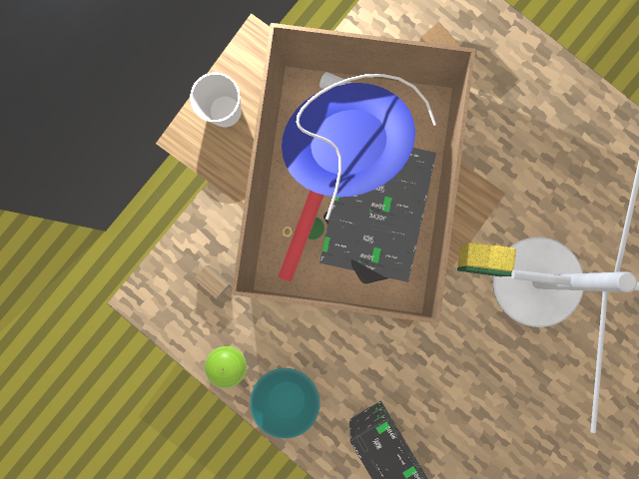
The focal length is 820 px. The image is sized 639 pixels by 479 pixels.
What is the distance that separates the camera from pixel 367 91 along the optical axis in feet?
4.121

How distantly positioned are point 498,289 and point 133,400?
1131 mm

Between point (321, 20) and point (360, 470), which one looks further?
point (321, 20)

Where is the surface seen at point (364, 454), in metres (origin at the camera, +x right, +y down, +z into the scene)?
(0.066, 0.311, 1.180)

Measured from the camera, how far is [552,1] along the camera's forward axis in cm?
212.8

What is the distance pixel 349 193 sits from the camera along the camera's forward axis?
1180 mm

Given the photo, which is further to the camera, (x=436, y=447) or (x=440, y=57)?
(x=436, y=447)

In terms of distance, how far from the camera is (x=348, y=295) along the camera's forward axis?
138.3 cm

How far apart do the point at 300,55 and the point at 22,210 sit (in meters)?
0.646

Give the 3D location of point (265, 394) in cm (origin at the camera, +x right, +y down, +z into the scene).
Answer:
(-9.2, 26.1, 137.5)

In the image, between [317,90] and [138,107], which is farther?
[138,107]

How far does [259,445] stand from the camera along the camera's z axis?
2.095 meters

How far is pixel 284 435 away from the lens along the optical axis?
4.409 feet

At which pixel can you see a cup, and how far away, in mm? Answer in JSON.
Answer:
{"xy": [217, 99], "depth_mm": 1408}

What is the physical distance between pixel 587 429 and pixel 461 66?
0.635 meters

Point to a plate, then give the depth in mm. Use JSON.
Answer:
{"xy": [357, 136], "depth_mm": 1233}

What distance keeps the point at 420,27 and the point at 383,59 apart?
16.9 cm

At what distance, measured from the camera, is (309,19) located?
2.149 metres

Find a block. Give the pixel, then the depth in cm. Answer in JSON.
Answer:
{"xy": [212, 281], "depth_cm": 136.2}

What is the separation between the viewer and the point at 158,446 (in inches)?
82.85
